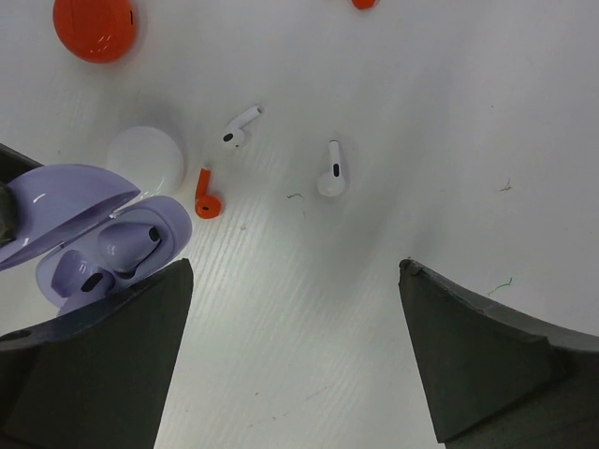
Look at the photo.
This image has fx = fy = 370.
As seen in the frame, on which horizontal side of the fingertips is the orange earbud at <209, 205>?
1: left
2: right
1

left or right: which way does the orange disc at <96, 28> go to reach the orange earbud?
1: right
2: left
1

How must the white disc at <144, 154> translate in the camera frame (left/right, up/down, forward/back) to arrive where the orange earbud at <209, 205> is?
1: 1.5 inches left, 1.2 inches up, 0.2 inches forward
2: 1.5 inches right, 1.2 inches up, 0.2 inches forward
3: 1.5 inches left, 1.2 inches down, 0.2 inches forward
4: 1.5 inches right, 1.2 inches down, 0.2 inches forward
4

